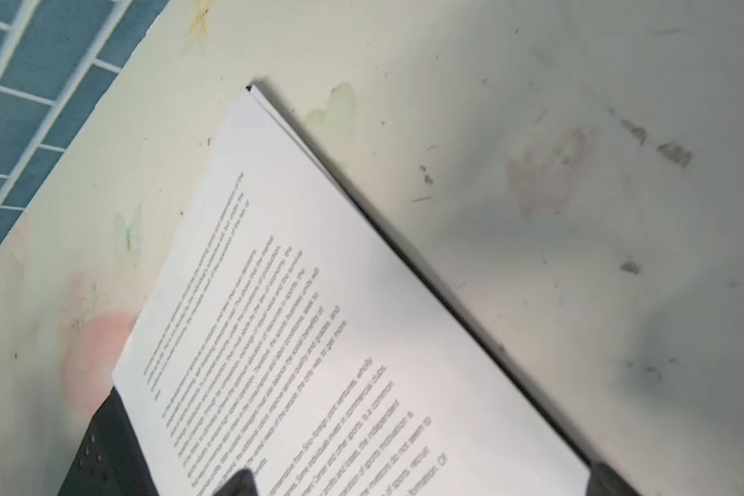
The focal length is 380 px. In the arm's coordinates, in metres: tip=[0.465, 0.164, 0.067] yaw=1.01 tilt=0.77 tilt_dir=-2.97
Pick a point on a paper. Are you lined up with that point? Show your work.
Paper: pixel (299, 366)
Where the gripper would land, going straight down: (484, 427)
Gap right in the image ≈ -0.091 m
Gap up in the image ≈ 0.013 m
Image right, in the arm's axes = (cos(yaw), sin(yaw)) = (cos(1.01), sin(1.01)) = (0.532, 0.847)
Image up, in the arm's axes = (-sin(yaw), cos(yaw)) = (-0.847, 0.532)
Move = gap right × image right + gap up × image up = -0.091 × (0.532, 0.847) + 0.013 × (-0.847, 0.532) = (-0.059, -0.070) m
Goal = tip + move = (0.465, 0.164) + (-0.059, -0.070) = (0.406, 0.094) m
Distance to move = √((-0.059)² + (-0.070)²) = 0.092 m
Lined up (within 0.02 m)? 0.092 ≥ 0.02, so no
